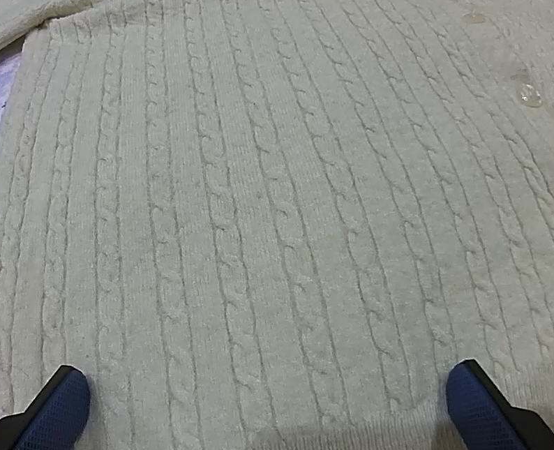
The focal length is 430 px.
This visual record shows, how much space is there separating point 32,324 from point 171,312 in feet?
0.145

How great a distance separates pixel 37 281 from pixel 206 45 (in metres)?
0.119

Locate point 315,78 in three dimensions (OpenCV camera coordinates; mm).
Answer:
(15, -57, 160)

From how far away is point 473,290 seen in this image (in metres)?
0.116

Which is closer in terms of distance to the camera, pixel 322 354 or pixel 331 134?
pixel 322 354

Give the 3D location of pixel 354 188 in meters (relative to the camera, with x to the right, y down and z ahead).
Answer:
(0.024, -0.012, 0.133)

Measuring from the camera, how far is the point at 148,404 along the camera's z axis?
0.102m

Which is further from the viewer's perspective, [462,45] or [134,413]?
[462,45]

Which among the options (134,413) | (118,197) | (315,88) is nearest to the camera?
(134,413)

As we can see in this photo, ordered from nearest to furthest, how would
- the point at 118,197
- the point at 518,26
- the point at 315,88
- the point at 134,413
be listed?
the point at 134,413
the point at 118,197
the point at 315,88
the point at 518,26

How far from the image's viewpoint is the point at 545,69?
16.9cm

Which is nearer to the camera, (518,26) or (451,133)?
(451,133)

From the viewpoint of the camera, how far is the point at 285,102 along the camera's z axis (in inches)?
6.04

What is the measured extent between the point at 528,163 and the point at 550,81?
0.210ft

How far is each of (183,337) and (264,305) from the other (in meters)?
0.023

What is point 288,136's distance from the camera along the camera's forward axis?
0.474 feet

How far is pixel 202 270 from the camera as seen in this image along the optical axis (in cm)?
12.1

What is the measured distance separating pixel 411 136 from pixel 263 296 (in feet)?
0.250

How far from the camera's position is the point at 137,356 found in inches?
4.27

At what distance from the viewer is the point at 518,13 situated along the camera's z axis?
200 millimetres

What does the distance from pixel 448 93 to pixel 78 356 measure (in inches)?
6.25

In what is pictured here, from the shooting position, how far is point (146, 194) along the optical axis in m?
0.134

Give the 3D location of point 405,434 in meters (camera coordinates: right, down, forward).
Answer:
(0.034, 0.054, 0.099)
